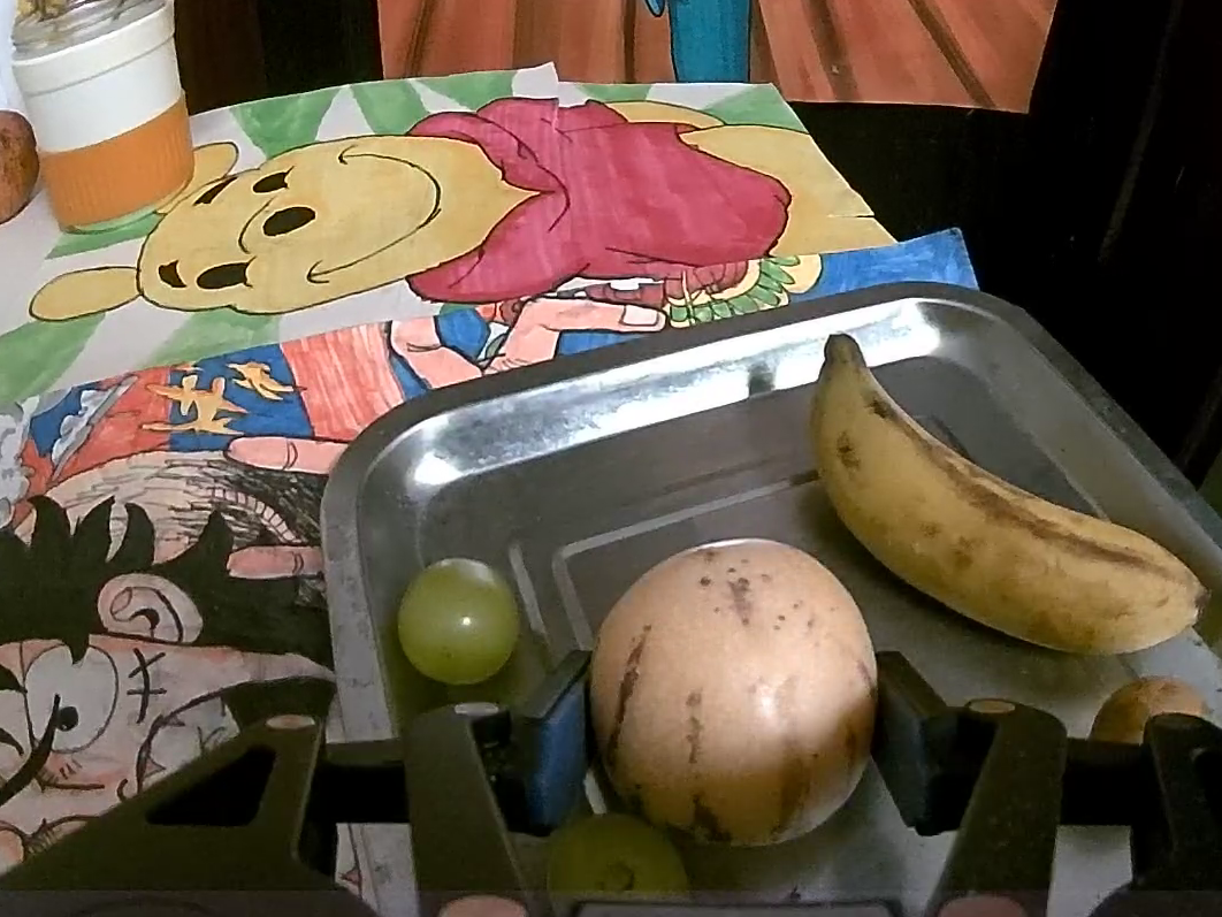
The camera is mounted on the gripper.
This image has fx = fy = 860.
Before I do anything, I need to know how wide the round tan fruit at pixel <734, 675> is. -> 4.4 centimeters.
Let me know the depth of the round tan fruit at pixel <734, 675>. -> 12.1 centimeters.
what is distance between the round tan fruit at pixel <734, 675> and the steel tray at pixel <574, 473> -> 10.9 centimeters.
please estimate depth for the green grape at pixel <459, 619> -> 16.5 centimeters.
